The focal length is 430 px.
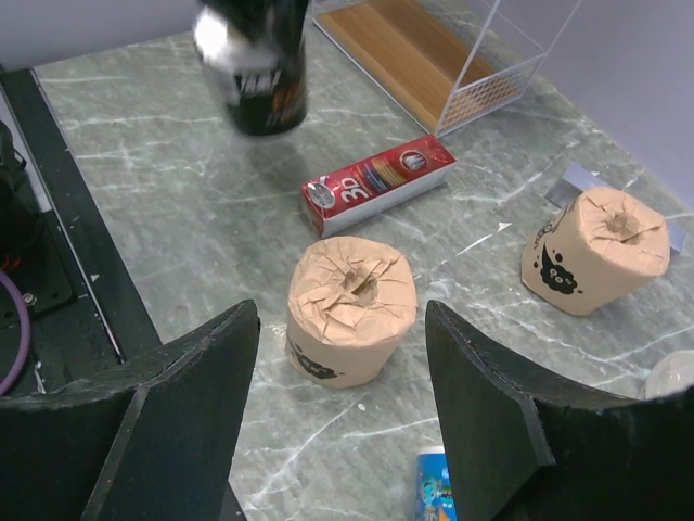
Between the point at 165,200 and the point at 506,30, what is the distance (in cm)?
64.2

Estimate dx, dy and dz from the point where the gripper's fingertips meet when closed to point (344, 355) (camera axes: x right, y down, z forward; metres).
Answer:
(-0.003, 0.058, 0.187)

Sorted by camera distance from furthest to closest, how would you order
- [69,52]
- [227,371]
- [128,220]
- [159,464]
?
[69,52] → [128,220] → [227,371] → [159,464]

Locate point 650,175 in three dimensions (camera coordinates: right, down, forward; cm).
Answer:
(45.0, -12.6, 64.3)

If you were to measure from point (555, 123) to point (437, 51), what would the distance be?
0.722 feet

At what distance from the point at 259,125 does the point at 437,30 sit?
445 mm

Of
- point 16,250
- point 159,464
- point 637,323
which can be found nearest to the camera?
point 159,464

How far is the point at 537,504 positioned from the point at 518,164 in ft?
1.995

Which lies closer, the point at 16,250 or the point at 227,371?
the point at 227,371

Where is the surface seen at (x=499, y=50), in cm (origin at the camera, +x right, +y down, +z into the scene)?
(25.0, -35.9, 73.2)

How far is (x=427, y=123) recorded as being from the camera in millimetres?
602

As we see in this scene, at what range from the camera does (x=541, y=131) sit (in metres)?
0.650

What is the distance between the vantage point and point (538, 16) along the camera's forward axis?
2.262 ft

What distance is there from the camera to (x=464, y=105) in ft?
1.921

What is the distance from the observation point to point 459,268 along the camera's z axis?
50.6cm

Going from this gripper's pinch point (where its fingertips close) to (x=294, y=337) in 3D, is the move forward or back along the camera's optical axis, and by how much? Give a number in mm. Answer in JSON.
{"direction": "forward", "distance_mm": 209}

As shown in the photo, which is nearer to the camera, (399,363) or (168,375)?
(168,375)

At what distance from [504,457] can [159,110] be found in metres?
0.604

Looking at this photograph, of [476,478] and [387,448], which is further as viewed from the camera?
[387,448]

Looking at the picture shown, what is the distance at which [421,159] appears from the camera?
1.732ft

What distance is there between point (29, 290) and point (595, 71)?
79.7 centimetres

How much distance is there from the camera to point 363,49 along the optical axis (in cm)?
65.9

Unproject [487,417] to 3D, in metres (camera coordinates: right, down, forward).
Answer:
(0.024, 0.029, 0.076)

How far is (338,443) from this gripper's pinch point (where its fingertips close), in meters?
0.287

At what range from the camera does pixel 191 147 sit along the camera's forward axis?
53.1 cm

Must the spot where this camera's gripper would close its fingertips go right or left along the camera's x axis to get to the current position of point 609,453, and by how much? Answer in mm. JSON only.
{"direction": "right", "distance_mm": 32}

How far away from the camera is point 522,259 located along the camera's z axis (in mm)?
517
